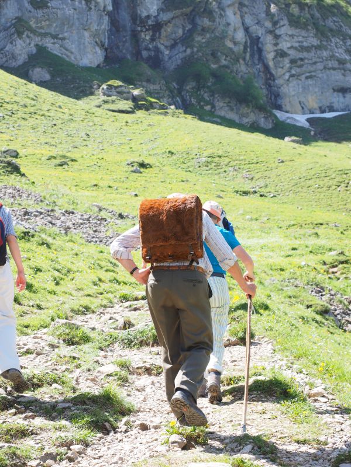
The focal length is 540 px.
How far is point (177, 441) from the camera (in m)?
5.719
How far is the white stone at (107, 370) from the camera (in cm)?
828.9
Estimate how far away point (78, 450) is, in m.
5.664
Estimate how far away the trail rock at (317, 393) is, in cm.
735.5
